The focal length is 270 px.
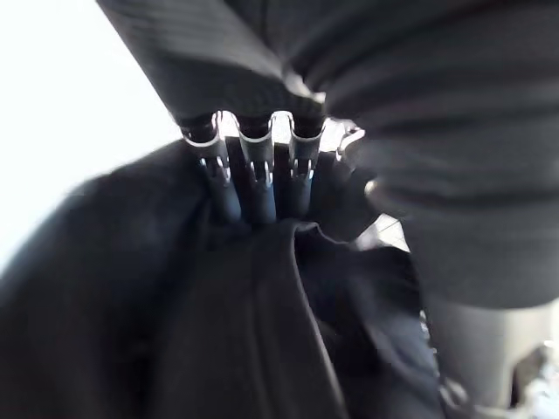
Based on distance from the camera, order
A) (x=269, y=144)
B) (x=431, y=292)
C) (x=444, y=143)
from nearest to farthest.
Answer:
(x=444, y=143) < (x=431, y=292) < (x=269, y=144)

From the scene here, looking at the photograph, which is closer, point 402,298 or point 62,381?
point 62,381

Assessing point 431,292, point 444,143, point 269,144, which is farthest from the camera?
point 269,144

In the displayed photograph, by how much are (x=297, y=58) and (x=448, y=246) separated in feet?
0.191

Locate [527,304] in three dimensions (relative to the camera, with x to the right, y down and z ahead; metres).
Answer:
(0.060, 0.020, 0.068)

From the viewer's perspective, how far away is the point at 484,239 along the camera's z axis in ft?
0.208

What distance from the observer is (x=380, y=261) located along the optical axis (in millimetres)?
161

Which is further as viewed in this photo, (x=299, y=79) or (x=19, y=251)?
(x=19, y=251)

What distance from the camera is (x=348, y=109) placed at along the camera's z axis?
0.225ft

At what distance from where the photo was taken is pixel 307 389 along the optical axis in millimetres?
102

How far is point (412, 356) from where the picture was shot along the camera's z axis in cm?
13.5

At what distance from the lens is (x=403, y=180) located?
2.72 inches

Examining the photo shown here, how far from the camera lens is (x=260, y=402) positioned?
0.102 meters

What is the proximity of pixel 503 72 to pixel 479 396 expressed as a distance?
0.358 ft

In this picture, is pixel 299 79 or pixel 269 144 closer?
pixel 299 79

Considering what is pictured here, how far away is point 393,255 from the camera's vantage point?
0.540ft

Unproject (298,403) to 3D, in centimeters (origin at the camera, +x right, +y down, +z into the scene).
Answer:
(0.5, 6.6, 10.2)

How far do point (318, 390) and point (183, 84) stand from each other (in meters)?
0.113

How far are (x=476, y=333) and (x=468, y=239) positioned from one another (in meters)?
0.033

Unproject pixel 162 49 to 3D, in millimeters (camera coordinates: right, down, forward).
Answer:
(-30, -43, 67)

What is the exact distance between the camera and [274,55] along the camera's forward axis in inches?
2.55
